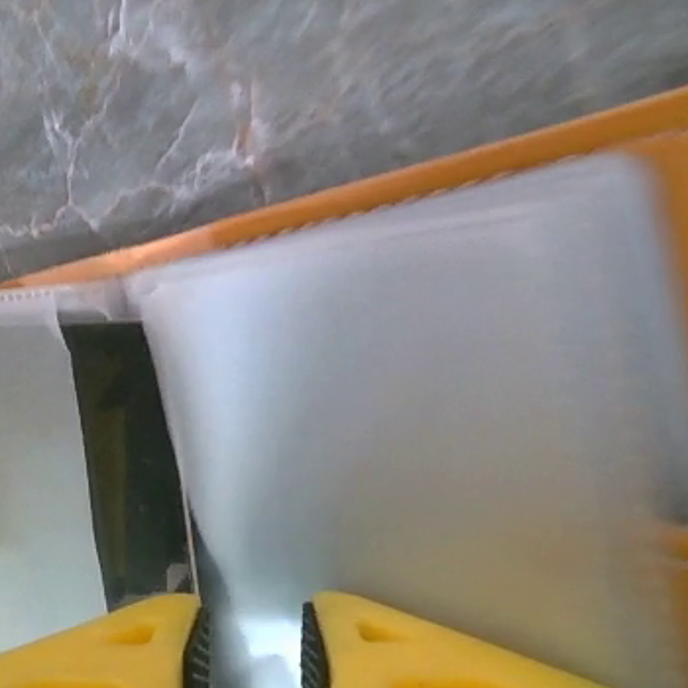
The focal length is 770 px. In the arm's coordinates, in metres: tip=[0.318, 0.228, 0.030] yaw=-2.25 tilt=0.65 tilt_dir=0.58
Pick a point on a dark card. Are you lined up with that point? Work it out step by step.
Dark card: at (118, 443)
Where the gripper would land if lowered straight down: (262, 621)
Error right in the image ~ -0.022 m
Error up in the image ~ 0.018 m
Image right, in the arm's axes = (cos(yaw), sin(yaw)) = (cos(-2.25), sin(-2.25)) = (-0.628, -0.778)
Image up, in the arm's axes = (-sin(yaw), cos(yaw)) = (0.778, -0.628)
Move = error right * image right + error up * image up = -0.022 * (-0.628, -0.778) + 0.018 * (0.778, -0.628) = (0.028, 0.006) m
Target = tip + move = (0.318, 0.228) + (0.028, 0.006) = (0.346, 0.234) m
Distance to move = sqrt(0.028**2 + 0.006**2) = 0.029 m
Lined up (within 0.02 m)? 0.029 >= 0.02, so no
